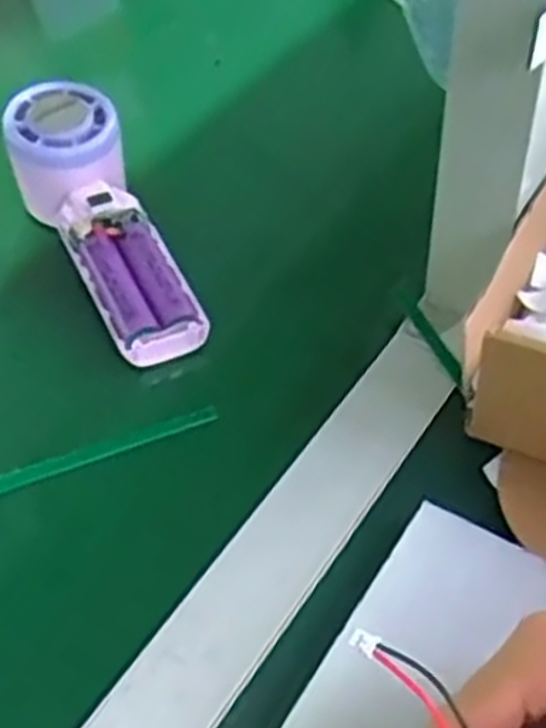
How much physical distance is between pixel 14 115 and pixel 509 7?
0.864 ft

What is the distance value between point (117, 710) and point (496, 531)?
16.0cm

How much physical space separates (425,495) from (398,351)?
11.0 cm

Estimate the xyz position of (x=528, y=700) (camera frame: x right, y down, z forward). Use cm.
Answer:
(7.6, 10.1, 27.9)

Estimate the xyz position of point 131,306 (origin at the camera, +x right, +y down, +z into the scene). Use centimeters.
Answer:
(-6.5, -2.6, 47.4)

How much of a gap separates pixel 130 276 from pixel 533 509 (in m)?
0.22

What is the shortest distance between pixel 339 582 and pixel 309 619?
0.02 metres

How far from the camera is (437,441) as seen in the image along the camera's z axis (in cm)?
41.9

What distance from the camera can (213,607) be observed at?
0.38 meters

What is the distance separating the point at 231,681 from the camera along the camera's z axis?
358 mm

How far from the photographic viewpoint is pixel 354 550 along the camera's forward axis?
381 mm

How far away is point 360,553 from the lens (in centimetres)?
38.0

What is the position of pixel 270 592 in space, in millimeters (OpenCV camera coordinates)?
(-1, 90, 379)

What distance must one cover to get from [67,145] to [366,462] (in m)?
0.23

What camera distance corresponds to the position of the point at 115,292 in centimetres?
48.0

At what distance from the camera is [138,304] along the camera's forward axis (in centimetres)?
47.5

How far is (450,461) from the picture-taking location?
16.15 inches

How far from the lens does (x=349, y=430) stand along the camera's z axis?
45.0 centimetres
